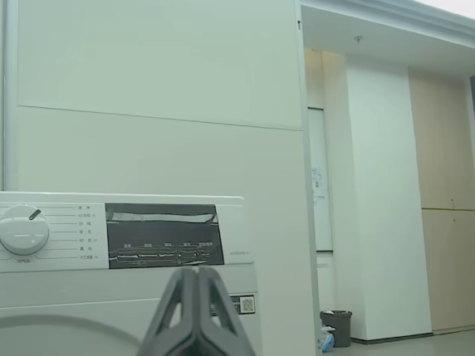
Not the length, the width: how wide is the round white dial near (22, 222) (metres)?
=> about 0.05m
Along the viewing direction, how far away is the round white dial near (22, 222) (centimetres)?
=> about 42cm
